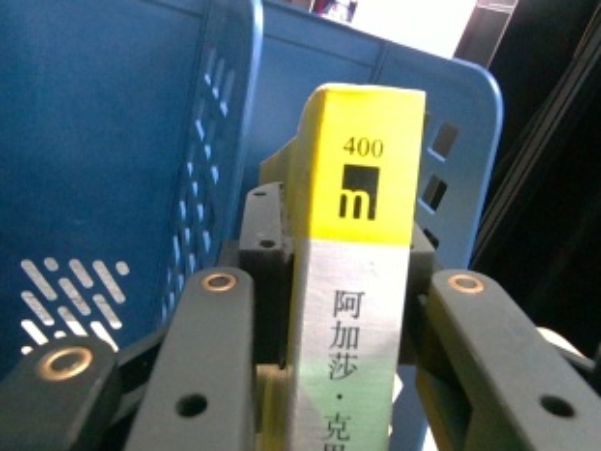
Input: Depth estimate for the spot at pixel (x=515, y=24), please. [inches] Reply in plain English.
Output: From the viewpoint of this photo, the spot at pixel (x=515, y=24) is 53.4 in away.
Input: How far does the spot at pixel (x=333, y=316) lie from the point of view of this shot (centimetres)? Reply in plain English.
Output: The estimated depth of the spot at pixel (x=333, y=316) from the camera is 7.6 cm.
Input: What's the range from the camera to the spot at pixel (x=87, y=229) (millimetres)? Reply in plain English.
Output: The spot at pixel (x=87, y=229) is at a depth of 195 mm.
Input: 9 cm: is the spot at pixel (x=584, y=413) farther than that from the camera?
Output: No
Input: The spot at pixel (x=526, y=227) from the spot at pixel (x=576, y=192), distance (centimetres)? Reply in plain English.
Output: The distance from the spot at pixel (x=526, y=227) to the spot at pixel (x=576, y=192) is 19.4 cm.
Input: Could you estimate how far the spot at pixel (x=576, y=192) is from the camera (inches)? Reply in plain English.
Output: In this image, the depth of the spot at pixel (x=576, y=192) is roughly 52.9 in.
